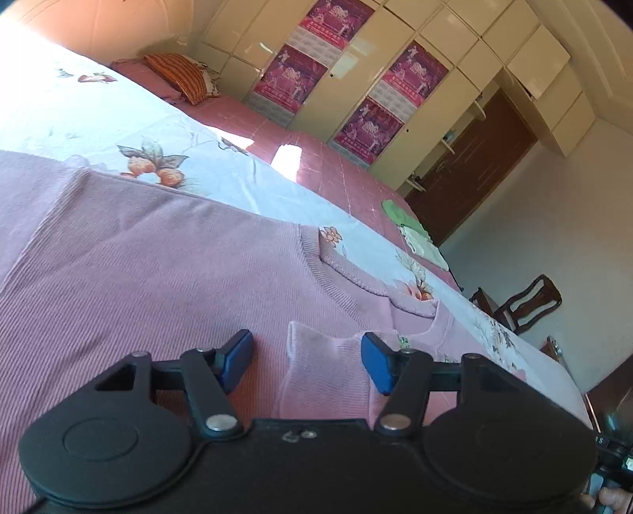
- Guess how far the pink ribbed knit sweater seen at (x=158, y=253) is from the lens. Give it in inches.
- Around 5.6 in.
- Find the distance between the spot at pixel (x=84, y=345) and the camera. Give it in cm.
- 8.8 cm or so.
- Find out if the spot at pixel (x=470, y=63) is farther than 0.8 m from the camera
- Yes
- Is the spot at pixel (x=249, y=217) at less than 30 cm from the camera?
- Yes
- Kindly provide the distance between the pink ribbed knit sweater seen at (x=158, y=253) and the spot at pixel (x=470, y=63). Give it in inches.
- Close to 103.4 in.
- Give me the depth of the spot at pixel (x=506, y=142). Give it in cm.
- Roughly 244.5 cm.
